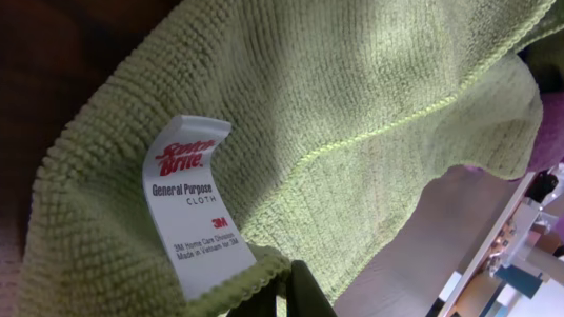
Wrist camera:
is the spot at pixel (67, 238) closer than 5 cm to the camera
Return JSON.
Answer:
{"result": false}
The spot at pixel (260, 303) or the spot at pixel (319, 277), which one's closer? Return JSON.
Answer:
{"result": "spot at pixel (260, 303)"}
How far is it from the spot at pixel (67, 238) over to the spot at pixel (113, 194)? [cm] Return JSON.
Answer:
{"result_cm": 1.3}
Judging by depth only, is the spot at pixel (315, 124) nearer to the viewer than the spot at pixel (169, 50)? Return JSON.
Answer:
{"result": false}
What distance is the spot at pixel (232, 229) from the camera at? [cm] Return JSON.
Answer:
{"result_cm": 9.1}
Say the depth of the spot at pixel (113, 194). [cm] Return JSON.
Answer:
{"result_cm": 7.8}
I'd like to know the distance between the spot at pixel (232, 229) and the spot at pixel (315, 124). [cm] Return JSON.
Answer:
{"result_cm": 4.8}
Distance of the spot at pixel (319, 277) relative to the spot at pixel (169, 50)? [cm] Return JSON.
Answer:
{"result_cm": 16.4}
